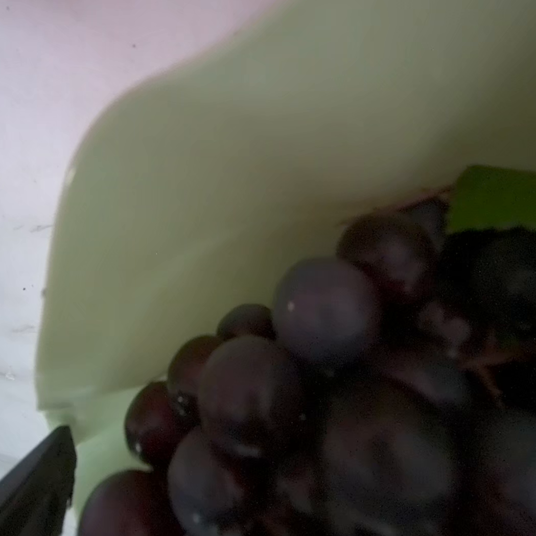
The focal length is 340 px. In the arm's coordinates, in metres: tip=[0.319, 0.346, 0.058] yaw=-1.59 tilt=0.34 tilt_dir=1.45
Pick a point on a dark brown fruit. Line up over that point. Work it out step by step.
Dark brown fruit: pixel (129, 533)
Where the gripper would land: (253, 345)
Error right in the image ≈ -0.009 m
Error up in the image ≈ 0.007 m (measured in the arm's xy plane; from this camera angle, the point appears below the landing spot)
Image right, in the arm's axes = (cos(yaw), sin(yaw)) = (cos(-1.59), sin(-1.59)) = (-0.019, -1.000)
Image up, in the arm's axes = (-sin(yaw), cos(yaw)) = (1.000, -0.019)
Move = error right × image right + error up × image up = -0.009 × (-0.019, -1.000) + 0.007 × (1.000, -0.019) = (0.007, 0.009) m
New position = tip + move = (0.319, 0.346) + (0.007, 0.009) = (0.326, 0.355) m
Length of the move = √(0.007² + 0.009²) = 0.011 m
Already lined up (within 0.02 m)? 0.011 < 0.02, so yes
